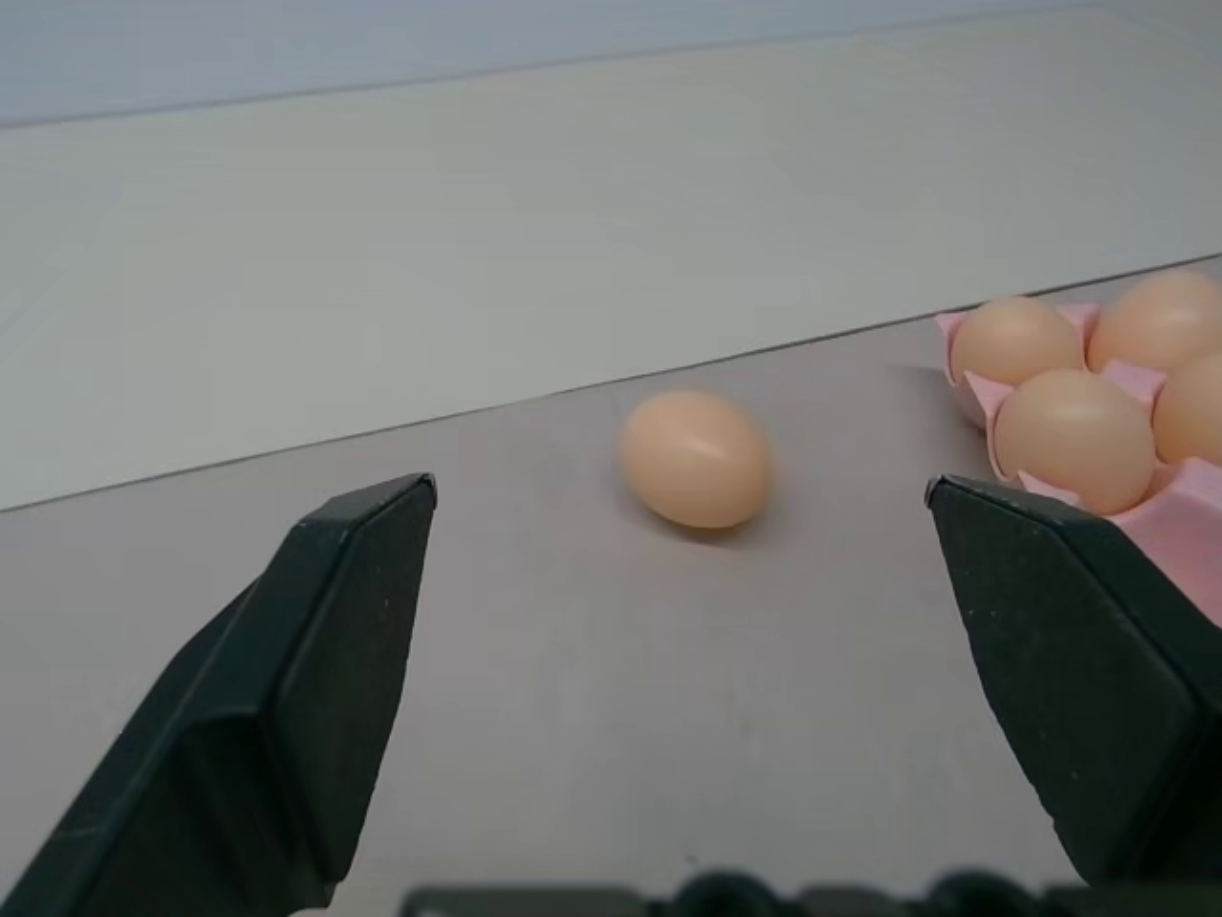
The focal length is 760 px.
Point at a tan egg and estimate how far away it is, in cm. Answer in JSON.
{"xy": [694, 453], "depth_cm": 21.5}
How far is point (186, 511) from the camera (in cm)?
24.6
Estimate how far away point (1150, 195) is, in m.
0.40
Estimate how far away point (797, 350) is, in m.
0.30
